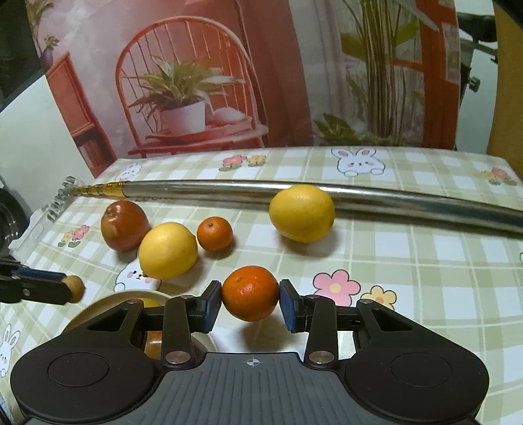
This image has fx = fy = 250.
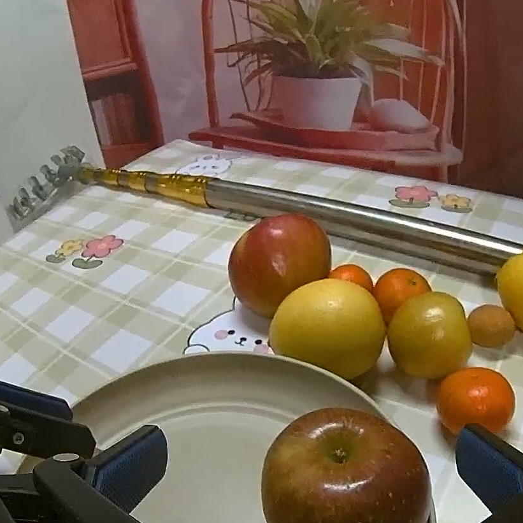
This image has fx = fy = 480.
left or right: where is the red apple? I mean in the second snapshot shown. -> right
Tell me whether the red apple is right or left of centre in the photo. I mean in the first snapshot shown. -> left
